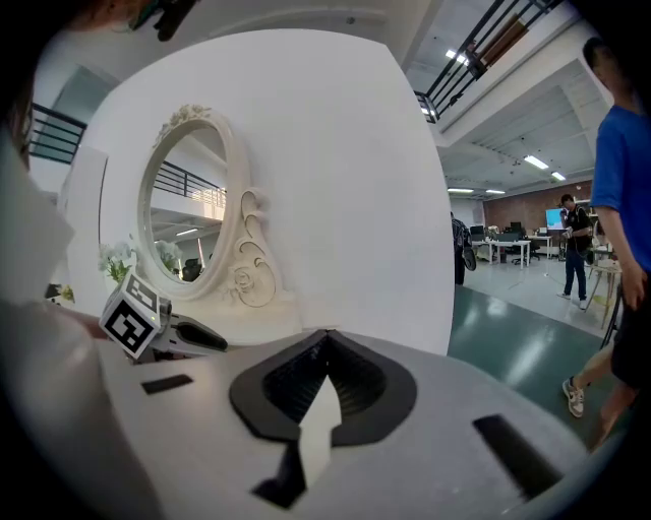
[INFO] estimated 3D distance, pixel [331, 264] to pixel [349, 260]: 5cm.
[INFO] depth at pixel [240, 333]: 28cm.
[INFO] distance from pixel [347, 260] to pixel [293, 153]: 35cm.
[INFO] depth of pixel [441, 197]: 43cm.
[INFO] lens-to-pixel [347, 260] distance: 43cm.
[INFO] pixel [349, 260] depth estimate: 43cm.
